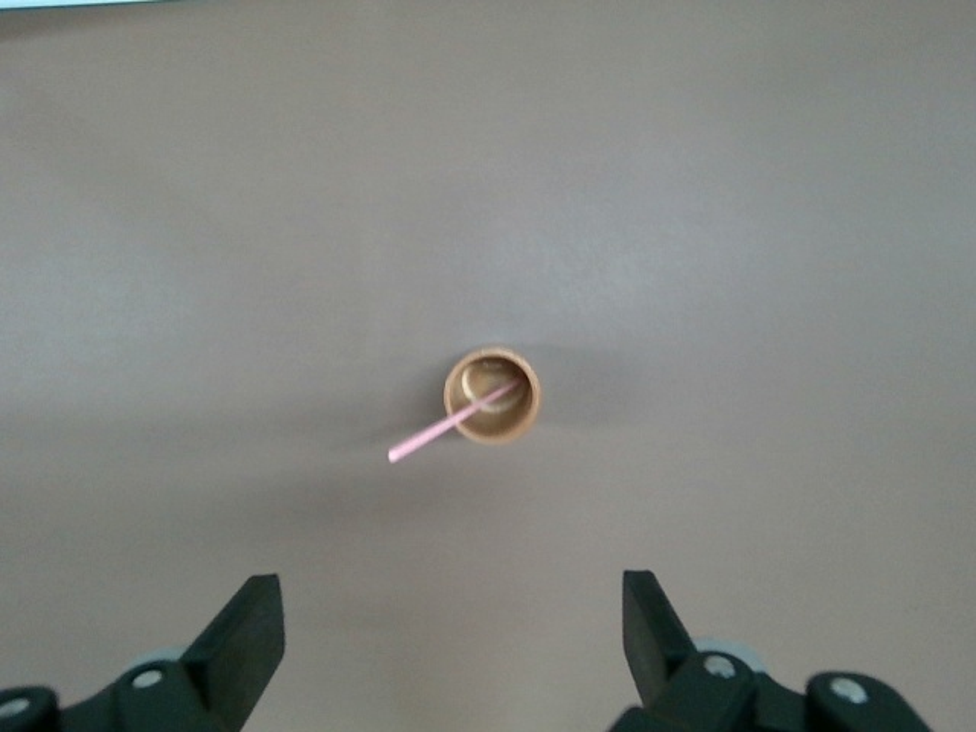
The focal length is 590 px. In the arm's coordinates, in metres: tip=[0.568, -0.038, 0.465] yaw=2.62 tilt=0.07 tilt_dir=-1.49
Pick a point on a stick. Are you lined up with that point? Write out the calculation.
Stick: pixel (452, 423)
Going straight down, the gripper lands at: (494, 402)
Gap right in the image ≈ -0.033 m
Gap up in the image ≈ -0.006 m
Image right, in the arm's axes = (cos(yaw), sin(yaw)) = (cos(2.62), sin(2.62)) = (-0.867, 0.498)
Image up, in the arm's axes = (-sin(yaw), cos(yaw)) = (-0.498, -0.867)
Move = gap right × image right + gap up × image up = -0.033 × (-0.867, 0.498) + (-0.006) × (-0.498, -0.867) = (0.032, -0.011) m
Target = tip + move = (0.568, -0.038) + (0.032, -0.011) = (0.600, -0.049) m
Distance to move = √(0.032² + (-0.011)²) = 0.034 m
Lined up (within 0.02 m)? 0.034 ≥ 0.02, so no
